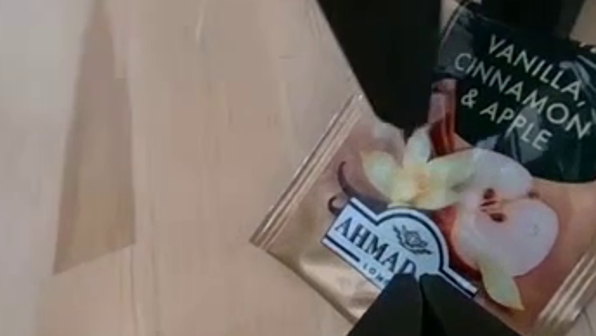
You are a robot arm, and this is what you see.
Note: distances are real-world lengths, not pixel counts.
The distance separating the point at (151, 141) and the point at (491, 75) is roughly 3.2 inches.
The point at (466, 168) lies at roughly 4.0 inches from the camera.
A straight line from the point at (536, 78) to the point at (531, 175) would be 0.7 inches long.
Comparing the point at (151, 141) with the point at (536, 78), the object at greater depth is the point at (151, 141).
The depth of the point at (531, 175) is 3.8 inches.
Relative to the camera, the point at (491, 75) sits at a depth of 4.1 inches.
Along the camera's viewing axis, the point at (461, 78) is 4.2 inches out.
